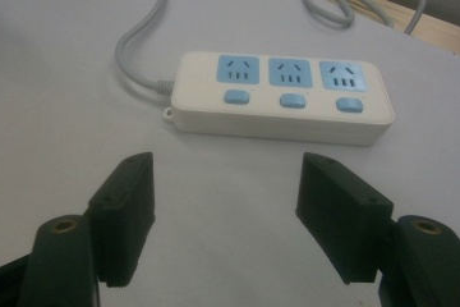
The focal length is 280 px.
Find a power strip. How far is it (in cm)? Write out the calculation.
Pixel: (258, 96)
Edges: (174, 89), (390, 105)
Size in pixels = sqrt((390 - 174)^2 + (105 - 89)^2) = 217 px
Physical size ≈ 16.3 cm
Distance = focal length * physical size / size in pixels = 280 * 16.3 / 217 = 21.0 cm
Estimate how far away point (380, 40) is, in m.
0.30
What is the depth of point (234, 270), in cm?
17.2
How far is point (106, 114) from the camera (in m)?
0.24
